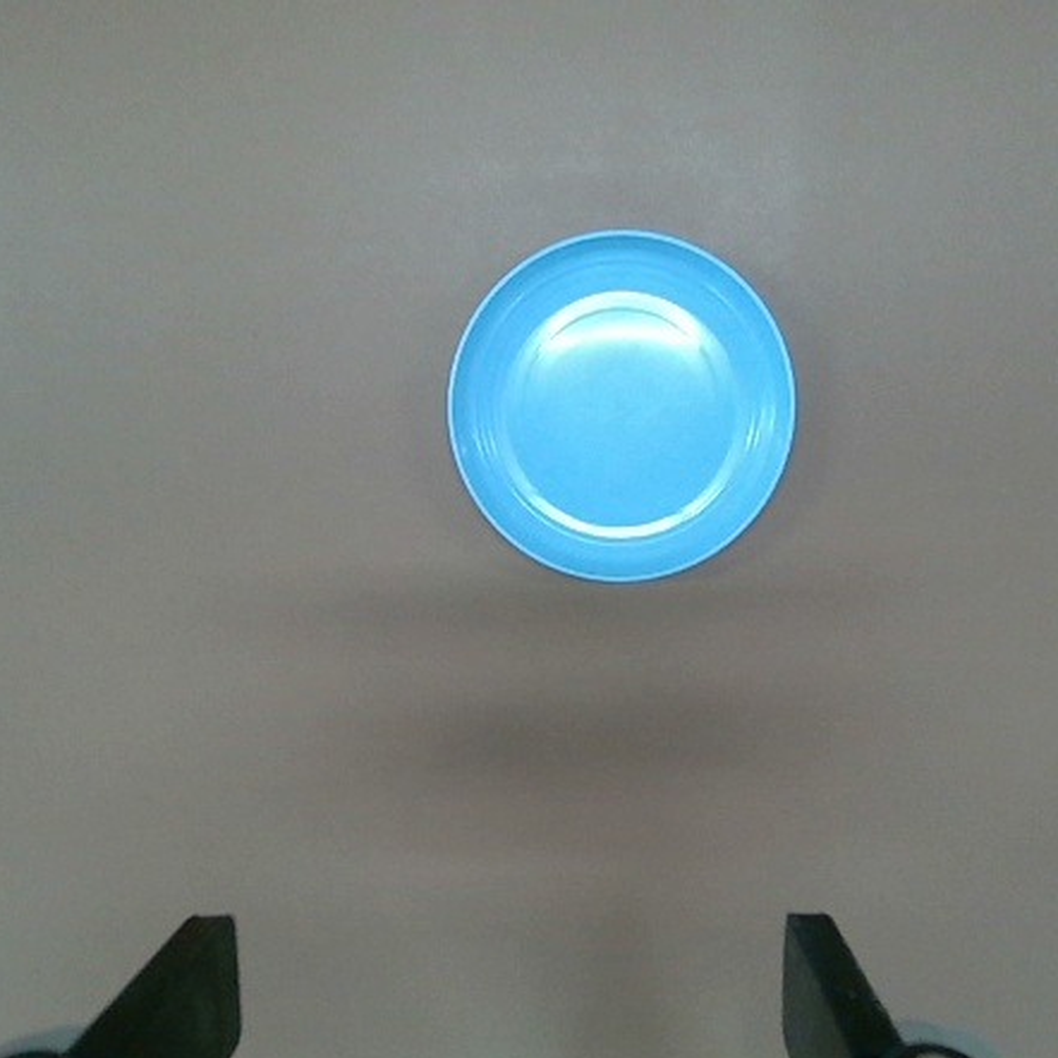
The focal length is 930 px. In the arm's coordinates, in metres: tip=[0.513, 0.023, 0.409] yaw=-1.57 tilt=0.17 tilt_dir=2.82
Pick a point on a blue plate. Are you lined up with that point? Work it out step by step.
Blue plate: pixel (621, 393)
Where the gripper would land: (591, 517)
Gap right in the image ≈ 0.019 m
Gap up in the image ≈ 0.073 m
Image right, in the arm's axes = (cos(yaw), sin(yaw)) = (cos(-1.57), sin(-1.57)) = (0.001, -1.000)
Image up, in the arm's axes = (-sin(yaw), cos(yaw)) = (1.000, 0.001)
Move = gap right × image right + gap up × image up = 0.019 × (0.001, -1.000) + 0.073 × (1.000, 0.001) = (0.073, -0.019) m
Goal = tip + move = (0.513, 0.023) + (0.073, -0.019) = (0.586, 0.004) m
Distance to move = √(0.073² + (-0.019)²) = 0.075 m
Lined up (within 0.02 m)? 0.075 ≥ 0.02, so no
